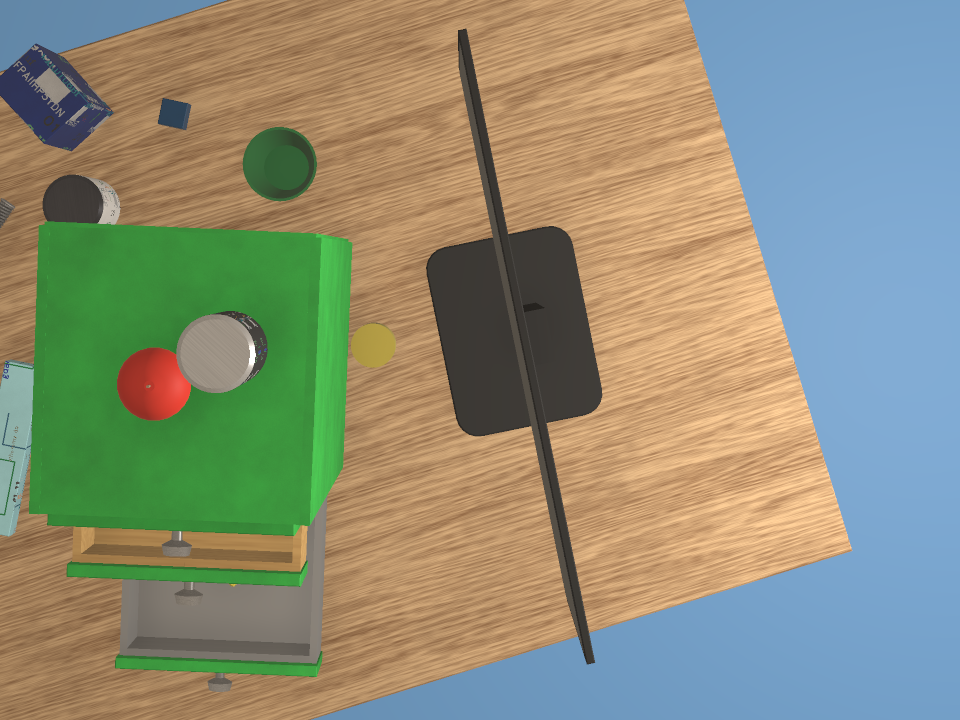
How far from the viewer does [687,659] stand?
3.267 m

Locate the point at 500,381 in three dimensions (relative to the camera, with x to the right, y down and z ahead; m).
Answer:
(0.023, 0.025, 2.420)

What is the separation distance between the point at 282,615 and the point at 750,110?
122.3 centimetres

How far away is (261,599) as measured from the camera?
242.7 cm

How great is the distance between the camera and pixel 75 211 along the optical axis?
2.295m

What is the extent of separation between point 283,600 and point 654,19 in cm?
78.6

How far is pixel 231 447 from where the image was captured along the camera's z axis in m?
1.895

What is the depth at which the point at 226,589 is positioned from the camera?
242.6 centimetres

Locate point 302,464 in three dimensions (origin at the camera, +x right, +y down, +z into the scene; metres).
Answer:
(-0.159, 0.093, 1.895)

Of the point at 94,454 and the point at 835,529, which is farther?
the point at 835,529

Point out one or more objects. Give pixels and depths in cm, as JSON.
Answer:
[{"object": "cylinder", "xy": [373, 345], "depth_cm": 238.9}, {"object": "can", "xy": [81, 201], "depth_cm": 229.5}]

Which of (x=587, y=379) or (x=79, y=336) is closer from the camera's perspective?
(x=79, y=336)

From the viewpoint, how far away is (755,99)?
127.05 inches

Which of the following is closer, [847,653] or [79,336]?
[79,336]

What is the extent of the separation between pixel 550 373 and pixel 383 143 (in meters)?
0.324

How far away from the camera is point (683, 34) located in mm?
2414

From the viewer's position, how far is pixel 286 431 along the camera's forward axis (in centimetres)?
189.4

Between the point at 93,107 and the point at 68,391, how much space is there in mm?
503
